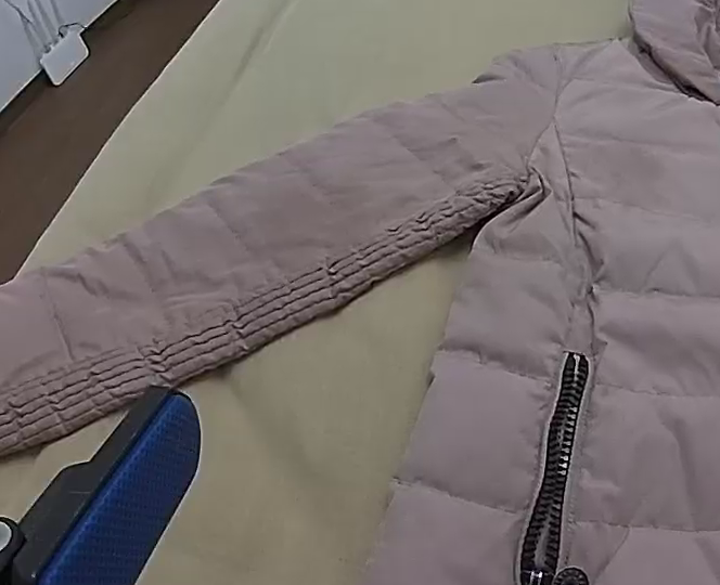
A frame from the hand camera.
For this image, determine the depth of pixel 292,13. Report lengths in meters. approximately 0.794 meters
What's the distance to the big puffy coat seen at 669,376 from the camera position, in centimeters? approximately 36.3 centimeters
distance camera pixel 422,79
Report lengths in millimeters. approximately 658 millimeters
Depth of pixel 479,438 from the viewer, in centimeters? approximately 37.7 centimeters
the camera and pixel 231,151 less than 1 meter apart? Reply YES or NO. YES
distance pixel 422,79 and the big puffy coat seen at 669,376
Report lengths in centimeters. approximately 41.4 centimeters
